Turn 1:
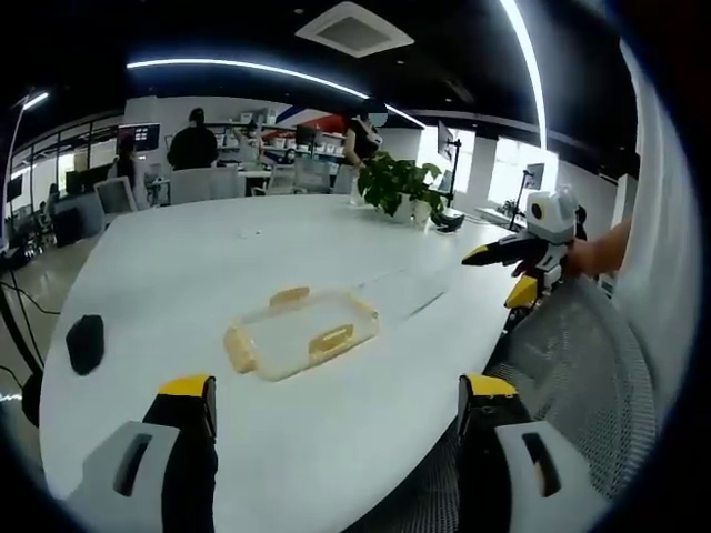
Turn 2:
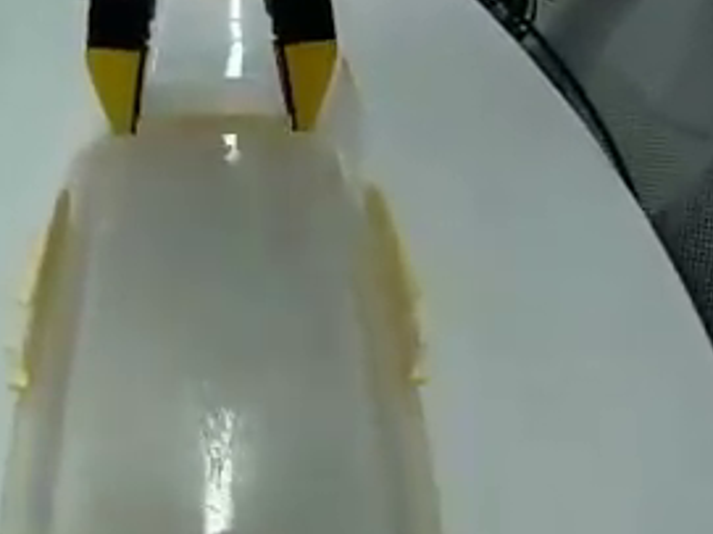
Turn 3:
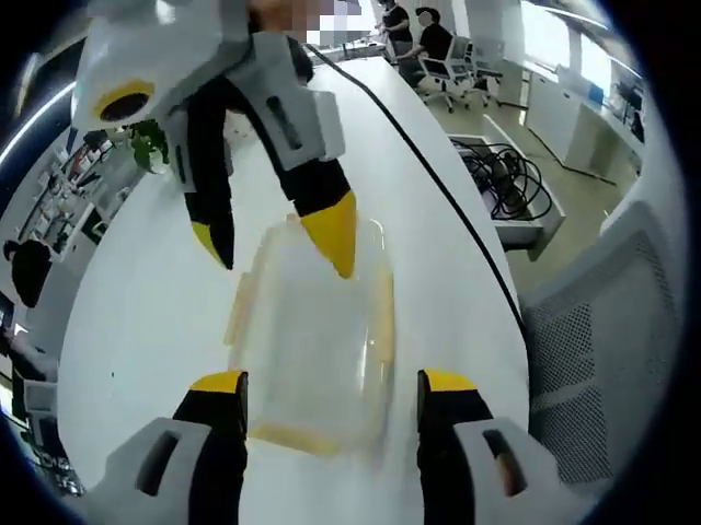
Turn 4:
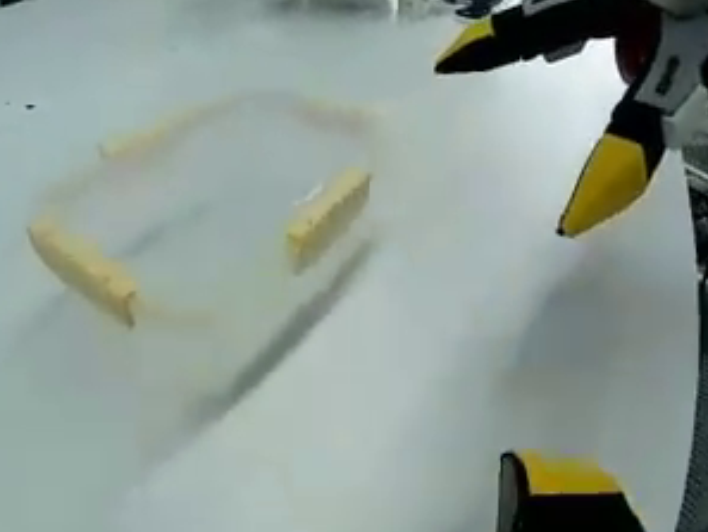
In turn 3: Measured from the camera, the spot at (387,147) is 14.4in away.
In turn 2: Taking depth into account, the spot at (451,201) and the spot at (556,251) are 1.9in apart.
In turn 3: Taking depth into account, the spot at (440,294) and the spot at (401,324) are 1.9in apart.
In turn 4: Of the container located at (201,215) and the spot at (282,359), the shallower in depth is the spot at (282,359).
